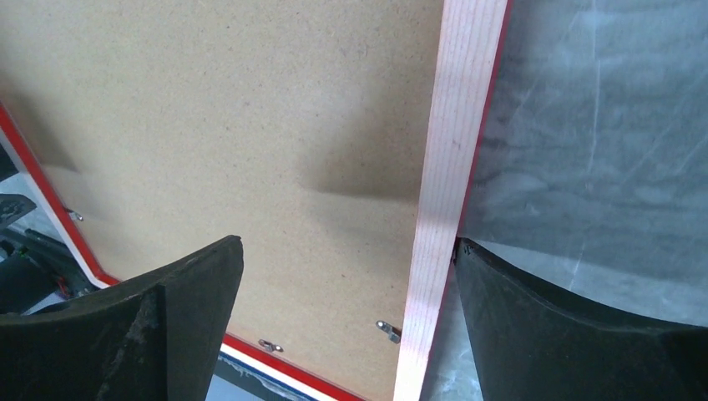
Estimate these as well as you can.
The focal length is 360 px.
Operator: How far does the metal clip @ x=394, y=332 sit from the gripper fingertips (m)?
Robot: about 0.083 metres
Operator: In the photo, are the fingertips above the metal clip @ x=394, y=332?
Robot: yes
